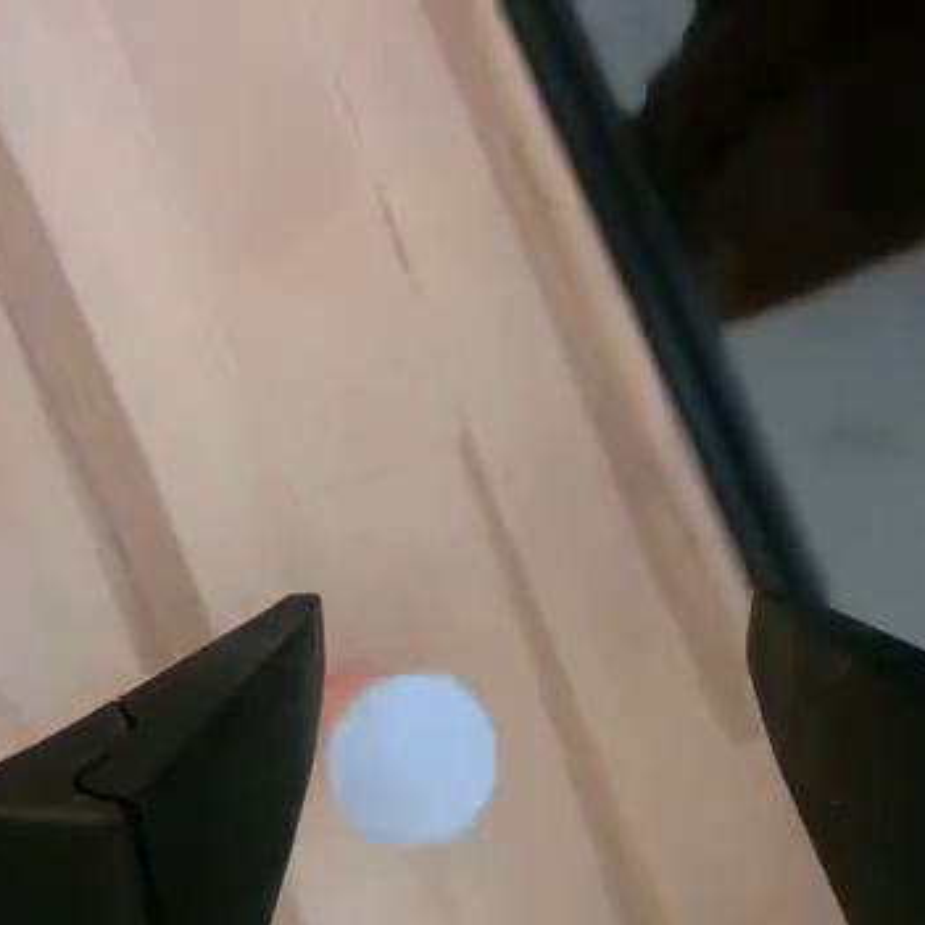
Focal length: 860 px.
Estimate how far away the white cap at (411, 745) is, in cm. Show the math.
True size: about 2.5 cm
Endpoints: (411, 675), (411, 844)
Size in the image = 844 - 675 = 169 px
Distance from the camera = focal length * true size / size in the image = 860 * 2.5 / 169 = 12.7 cm
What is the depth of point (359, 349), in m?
0.205
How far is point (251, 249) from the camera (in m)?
0.202
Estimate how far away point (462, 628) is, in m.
0.201
